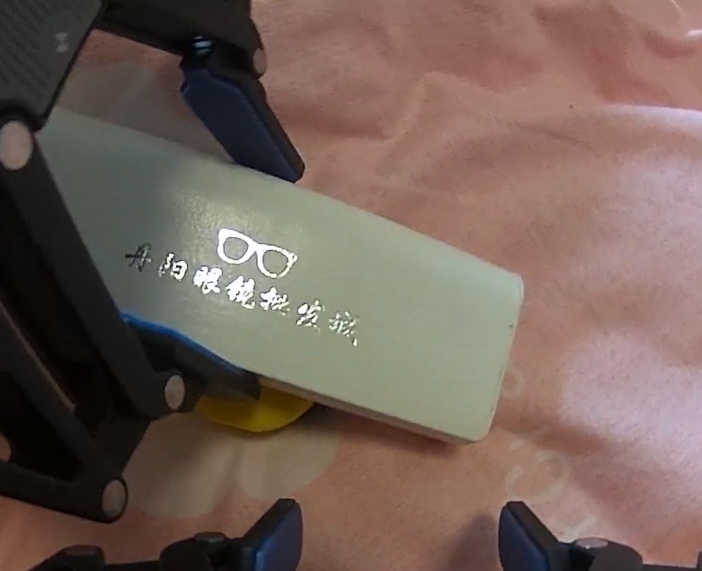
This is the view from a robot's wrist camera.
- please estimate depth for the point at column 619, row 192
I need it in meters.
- 0.200 m, roughly.
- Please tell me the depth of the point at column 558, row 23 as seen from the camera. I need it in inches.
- Estimated at 8.9 in.
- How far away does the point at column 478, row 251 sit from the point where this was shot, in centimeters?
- I'd estimate 19.7 cm.
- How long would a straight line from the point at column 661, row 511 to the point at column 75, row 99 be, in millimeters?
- 231 mm
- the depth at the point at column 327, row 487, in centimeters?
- About 17.5 cm from the camera.
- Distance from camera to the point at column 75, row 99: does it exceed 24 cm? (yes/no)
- no
